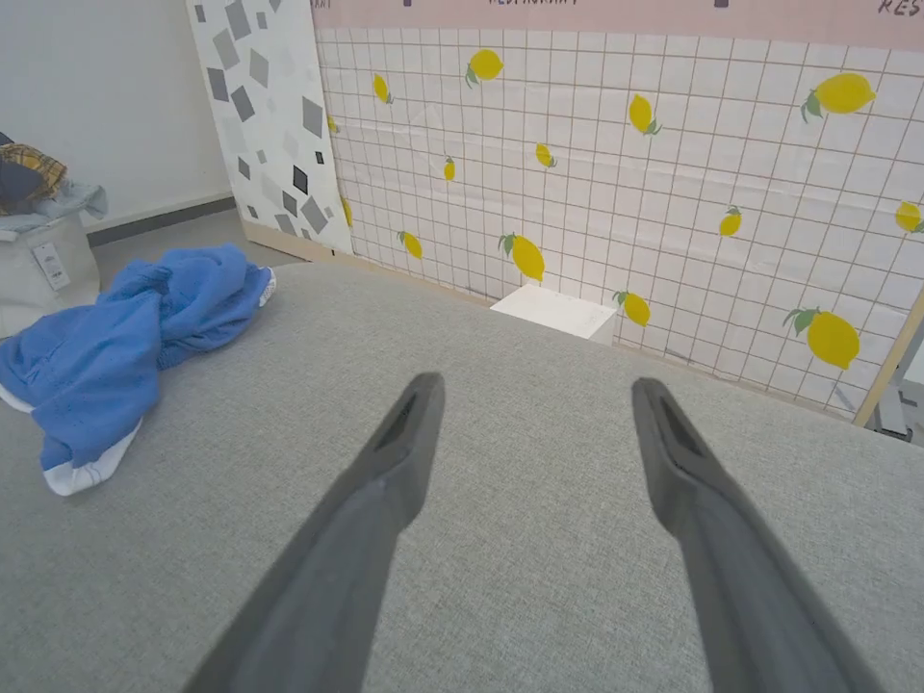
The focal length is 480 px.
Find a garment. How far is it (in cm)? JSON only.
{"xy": [112, 360], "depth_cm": 31.6}
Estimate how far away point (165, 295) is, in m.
0.38
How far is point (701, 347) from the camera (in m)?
0.90
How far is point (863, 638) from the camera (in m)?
0.21
